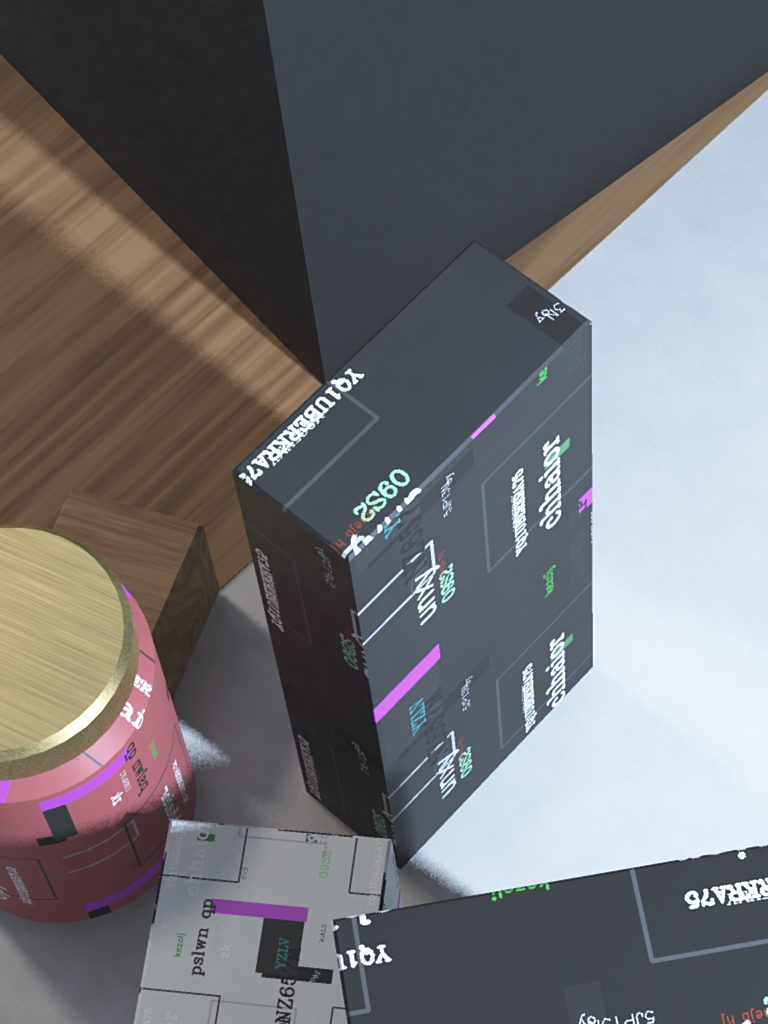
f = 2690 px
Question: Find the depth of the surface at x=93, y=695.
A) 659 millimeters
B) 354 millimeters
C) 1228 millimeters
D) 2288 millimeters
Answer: A

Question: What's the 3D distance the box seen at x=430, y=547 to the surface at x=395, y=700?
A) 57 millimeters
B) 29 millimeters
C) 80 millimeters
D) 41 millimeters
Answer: A

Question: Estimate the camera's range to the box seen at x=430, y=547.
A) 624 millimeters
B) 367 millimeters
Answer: A

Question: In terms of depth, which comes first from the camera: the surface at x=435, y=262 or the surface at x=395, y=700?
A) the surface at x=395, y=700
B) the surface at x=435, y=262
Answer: A

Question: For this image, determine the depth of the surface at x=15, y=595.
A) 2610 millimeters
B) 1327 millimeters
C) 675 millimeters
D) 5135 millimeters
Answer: C

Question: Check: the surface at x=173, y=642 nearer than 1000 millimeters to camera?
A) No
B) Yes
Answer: B

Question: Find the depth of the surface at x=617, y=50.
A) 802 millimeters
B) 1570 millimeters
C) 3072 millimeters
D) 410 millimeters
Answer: A

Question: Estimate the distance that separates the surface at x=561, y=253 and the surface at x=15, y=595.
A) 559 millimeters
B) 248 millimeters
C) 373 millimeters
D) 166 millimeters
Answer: B

